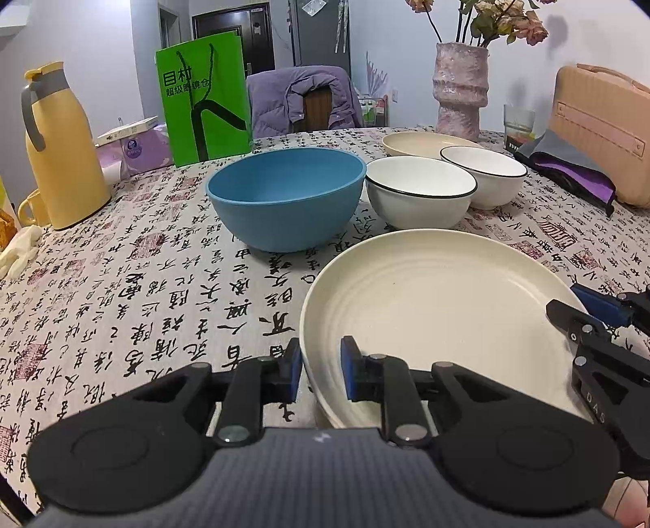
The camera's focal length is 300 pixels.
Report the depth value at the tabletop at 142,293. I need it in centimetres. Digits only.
25.5
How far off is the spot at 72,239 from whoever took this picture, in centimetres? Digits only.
37.2
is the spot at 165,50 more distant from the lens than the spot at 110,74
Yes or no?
no
